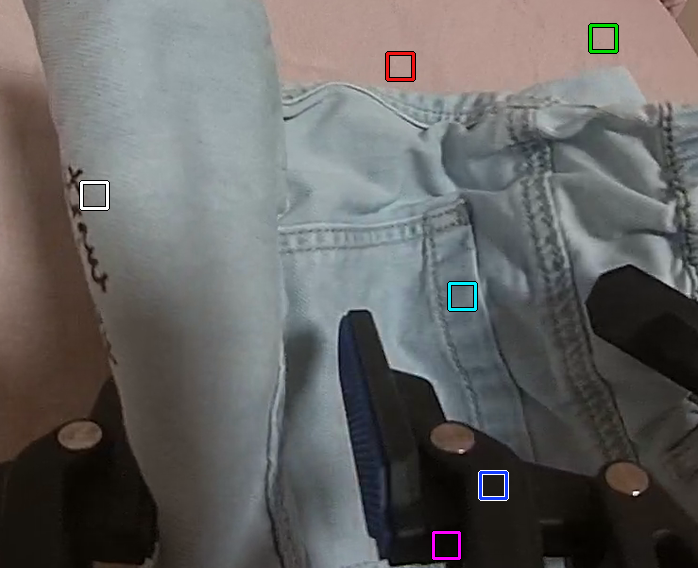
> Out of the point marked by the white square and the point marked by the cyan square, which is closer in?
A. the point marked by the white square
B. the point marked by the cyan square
A
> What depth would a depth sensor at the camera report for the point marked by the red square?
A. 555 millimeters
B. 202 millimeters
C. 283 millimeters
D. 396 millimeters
C
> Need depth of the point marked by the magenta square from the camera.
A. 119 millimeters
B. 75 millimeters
B
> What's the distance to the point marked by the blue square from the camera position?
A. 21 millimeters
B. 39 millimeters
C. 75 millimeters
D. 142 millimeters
C
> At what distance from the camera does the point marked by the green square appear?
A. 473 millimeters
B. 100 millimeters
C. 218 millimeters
A
